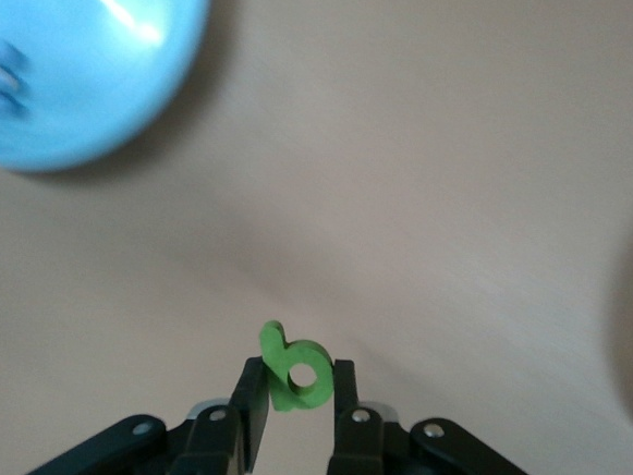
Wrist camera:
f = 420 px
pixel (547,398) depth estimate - 0.231 m
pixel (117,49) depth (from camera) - 0.234 m
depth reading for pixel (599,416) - 0.229 m
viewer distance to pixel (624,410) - 0.228 m
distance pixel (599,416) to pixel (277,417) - 0.182 m
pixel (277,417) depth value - 0.247 m
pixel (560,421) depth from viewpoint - 0.232 m
